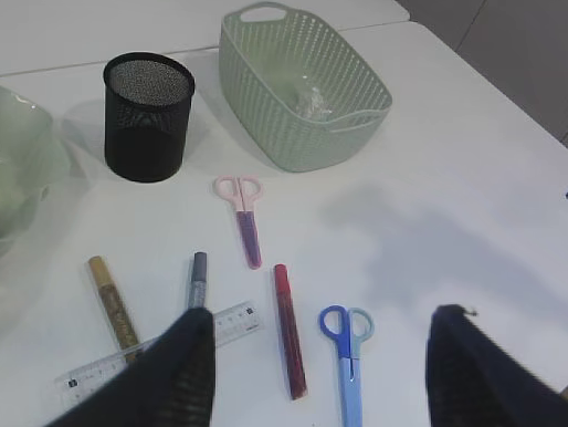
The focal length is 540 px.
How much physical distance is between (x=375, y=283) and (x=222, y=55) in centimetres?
31.8

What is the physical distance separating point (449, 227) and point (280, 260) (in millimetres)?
224

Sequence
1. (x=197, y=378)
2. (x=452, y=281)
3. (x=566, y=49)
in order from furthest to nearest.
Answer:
(x=566, y=49)
(x=452, y=281)
(x=197, y=378)

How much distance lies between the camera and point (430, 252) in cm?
60.4

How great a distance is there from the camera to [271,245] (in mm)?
555

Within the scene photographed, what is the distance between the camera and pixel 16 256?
47.8 centimetres

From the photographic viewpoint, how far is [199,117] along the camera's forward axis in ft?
2.128

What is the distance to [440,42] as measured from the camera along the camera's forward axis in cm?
93.2

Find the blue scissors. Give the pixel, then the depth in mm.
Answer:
(346, 368), 480 mm

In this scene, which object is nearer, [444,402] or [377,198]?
[444,402]

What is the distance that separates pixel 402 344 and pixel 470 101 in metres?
0.470

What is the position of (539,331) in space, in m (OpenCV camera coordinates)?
(0.273, 0.126, 0.574)

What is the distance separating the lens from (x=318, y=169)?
0.644m

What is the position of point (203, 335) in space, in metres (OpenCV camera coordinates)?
(-0.016, 0.024, 0.108)

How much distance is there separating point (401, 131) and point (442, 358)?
66.2cm

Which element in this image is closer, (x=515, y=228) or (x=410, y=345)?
(x=410, y=345)

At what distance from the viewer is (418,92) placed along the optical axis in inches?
32.02

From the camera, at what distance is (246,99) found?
2.032 ft
